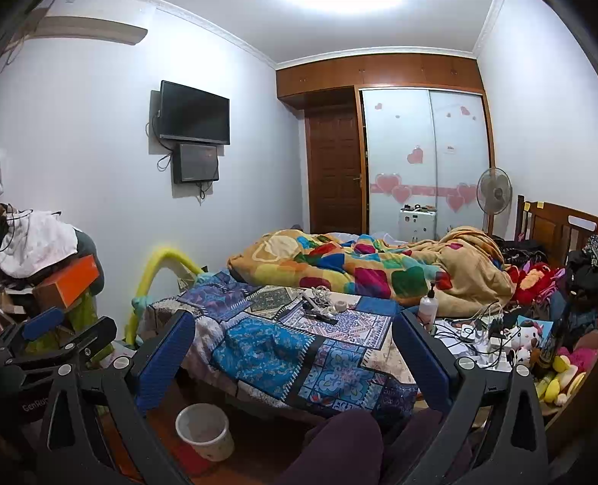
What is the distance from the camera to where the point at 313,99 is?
2712 millimetres

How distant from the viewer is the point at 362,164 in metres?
2.448

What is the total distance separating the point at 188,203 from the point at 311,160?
2.186 meters

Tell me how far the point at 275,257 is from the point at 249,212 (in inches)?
49.39

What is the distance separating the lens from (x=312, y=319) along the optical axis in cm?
71.3

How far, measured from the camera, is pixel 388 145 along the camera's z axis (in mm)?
2284

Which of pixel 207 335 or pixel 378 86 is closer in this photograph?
pixel 207 335

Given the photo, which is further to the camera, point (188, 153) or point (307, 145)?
point (307, 145)

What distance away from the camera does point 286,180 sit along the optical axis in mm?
2999

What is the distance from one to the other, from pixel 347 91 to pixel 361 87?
0.778 ft

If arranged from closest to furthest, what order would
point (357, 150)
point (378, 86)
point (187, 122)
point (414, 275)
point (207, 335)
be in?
point (207, 335) → point (414, 275) → point (187, 122) → point (378, 86) → point (357, 150)

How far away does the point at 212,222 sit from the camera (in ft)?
6.038

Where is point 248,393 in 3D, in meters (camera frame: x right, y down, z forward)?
(-0.137, 0.418, 0.540)

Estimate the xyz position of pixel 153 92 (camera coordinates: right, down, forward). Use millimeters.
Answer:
(-975, -1033, 1123)

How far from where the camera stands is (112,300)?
1028 mm

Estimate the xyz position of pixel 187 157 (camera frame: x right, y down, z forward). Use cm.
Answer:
(-77.3, -60.0, 143.3)

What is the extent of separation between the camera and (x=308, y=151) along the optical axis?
328.5 cm

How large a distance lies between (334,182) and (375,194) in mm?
905

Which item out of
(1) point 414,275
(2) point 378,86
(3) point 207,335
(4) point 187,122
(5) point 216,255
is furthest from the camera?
(2) point 378,86

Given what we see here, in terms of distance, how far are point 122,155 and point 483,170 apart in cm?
320.9

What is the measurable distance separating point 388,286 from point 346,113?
2.877 meters

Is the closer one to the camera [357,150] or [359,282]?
[359,282]

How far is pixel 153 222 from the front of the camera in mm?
1318
